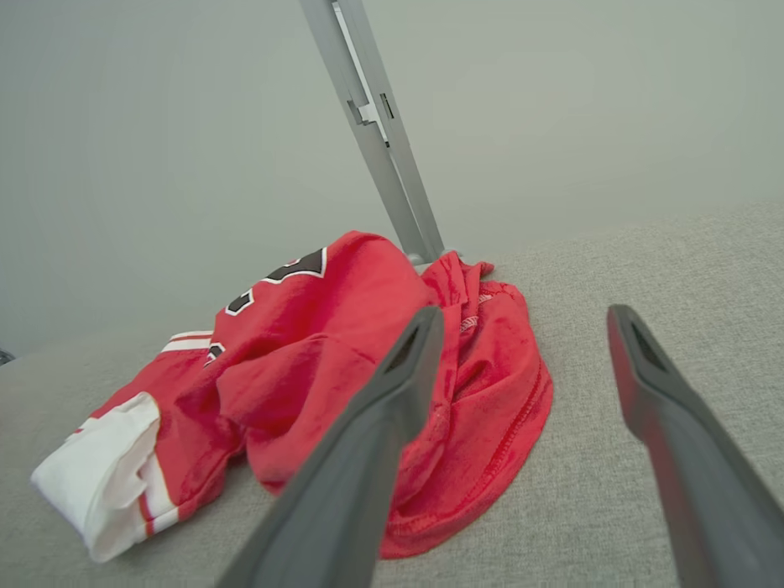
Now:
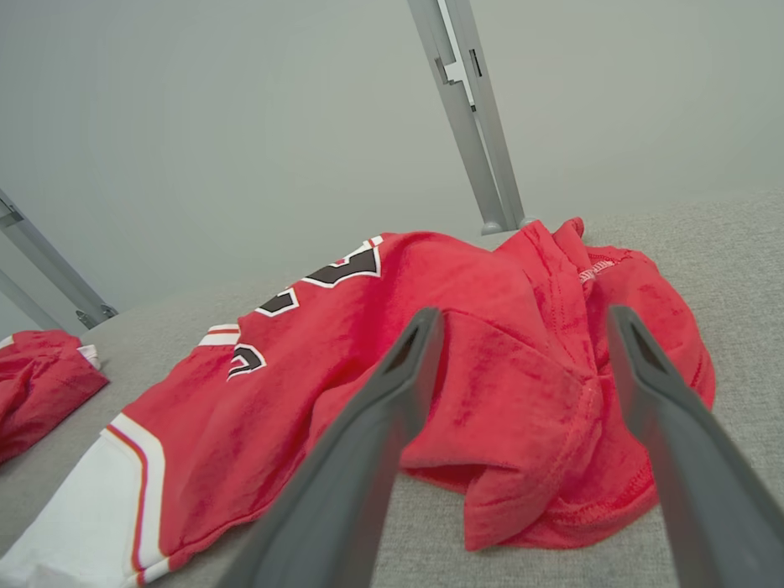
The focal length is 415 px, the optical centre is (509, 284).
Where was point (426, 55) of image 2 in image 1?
[338, 97]
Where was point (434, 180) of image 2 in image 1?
[353, 214]
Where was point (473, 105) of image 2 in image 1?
[386, 141]
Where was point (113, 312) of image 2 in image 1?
[9, 357]
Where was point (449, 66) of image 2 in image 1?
[362, 108]
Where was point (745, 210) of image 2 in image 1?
[613, 244]
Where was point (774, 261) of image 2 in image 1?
[623, 291]
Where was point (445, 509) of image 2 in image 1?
hidden
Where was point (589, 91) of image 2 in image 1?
[496, 133]
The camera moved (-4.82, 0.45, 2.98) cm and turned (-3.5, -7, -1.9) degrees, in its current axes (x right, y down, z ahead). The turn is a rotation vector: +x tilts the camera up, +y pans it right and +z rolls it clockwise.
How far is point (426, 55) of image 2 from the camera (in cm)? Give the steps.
Same point in image 1: (338, 97)
Lens distortion: small
Without the rotation = (338, 97) rotated by (3.5, 7, 1.9) degrees = (397, 69)
Parallax in x = 397 − 426 = -29 px
Pixels from centre = 397 − 509 = -112 px
Depth = (focal length × move right − pixels from centre × move ahead) / parallax = (415 × (-4.82) − (-112) × 2.98) / (-29) = (-2000.3 − (-333.76)) / (-29) = -1666.54 / (-29) = 57.5 cm
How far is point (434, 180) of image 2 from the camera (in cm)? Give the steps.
Same point in image 1: (353, 214)
Lens distortion: small
Without the rotation = (353, 214) rotated by (3.5, 7, 1.9) degrees = (410, 186)
Parallax in x = 410 − 434 = -24 px
Pixels from centre = 410 − 509 = -99 px
Depth = (focal length × move right − pixels from centre × move ahead) / parallax = (415 × (-4.82) − (-99) × 2.98) / (-24) = (-2000.3 − (-295.02)) / (-24) = -1705.28 / (-24) = 71.1 cm
